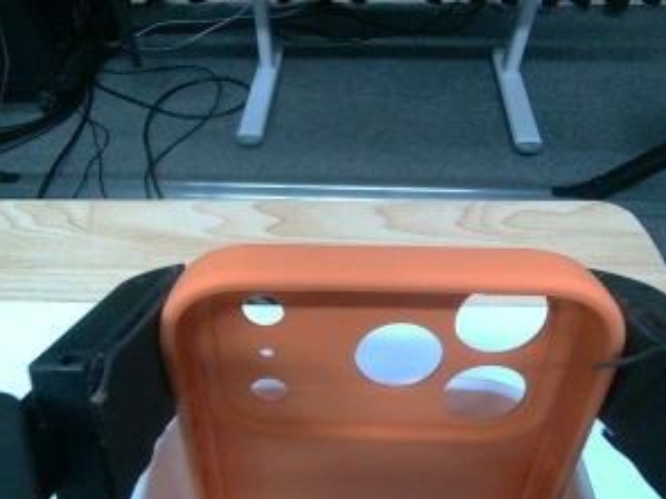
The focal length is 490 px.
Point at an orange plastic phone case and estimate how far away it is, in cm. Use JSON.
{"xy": [344, 452], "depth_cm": 9.8}
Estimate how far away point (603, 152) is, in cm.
131.0
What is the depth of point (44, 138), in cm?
136.8
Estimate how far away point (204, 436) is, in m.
0.094
